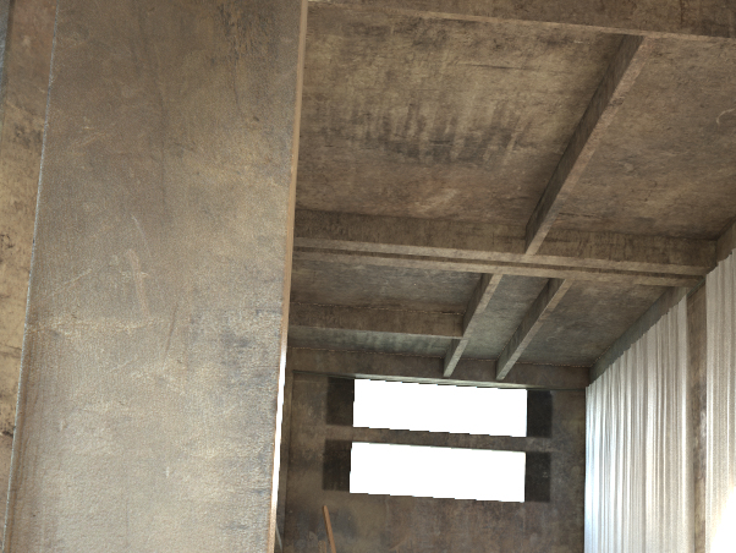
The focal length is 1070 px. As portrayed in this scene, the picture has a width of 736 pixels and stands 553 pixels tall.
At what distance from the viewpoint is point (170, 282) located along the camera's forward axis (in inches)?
188

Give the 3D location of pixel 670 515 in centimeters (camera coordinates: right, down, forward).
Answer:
(597, 464, 2061)

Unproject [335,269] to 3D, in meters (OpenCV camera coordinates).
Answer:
(-0.68, -0.12, 23.10)

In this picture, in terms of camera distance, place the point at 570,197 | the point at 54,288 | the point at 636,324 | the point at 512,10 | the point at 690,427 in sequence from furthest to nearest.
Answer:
the point at 636,324
the point at 690,427
the point at 570,197
the point at 512,10
the point at 54,288

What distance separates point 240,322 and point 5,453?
1.84 meters

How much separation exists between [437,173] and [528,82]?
125 inches

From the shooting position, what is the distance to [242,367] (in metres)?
4.66

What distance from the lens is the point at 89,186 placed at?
4896 mm

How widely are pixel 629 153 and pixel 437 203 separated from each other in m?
3.66

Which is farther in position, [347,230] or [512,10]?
[347,230]

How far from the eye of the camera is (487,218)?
20.1 m

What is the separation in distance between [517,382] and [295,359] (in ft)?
19.7

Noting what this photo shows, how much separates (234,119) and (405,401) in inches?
2108

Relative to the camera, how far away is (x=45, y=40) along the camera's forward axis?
21.3 feet

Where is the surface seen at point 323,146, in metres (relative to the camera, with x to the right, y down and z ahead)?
(-0.70, -2.01, 17.84)

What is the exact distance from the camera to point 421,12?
43.5 feet

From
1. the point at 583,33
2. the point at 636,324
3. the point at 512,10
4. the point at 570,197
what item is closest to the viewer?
the point at 512,10

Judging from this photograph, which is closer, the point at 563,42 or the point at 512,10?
the point at 512,10

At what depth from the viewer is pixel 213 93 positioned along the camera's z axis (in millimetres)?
5080

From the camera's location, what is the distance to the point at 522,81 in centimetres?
1567

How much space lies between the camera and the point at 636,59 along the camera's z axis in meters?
14.0

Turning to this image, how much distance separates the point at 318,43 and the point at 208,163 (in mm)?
10431

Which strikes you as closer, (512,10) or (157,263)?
(157,263)
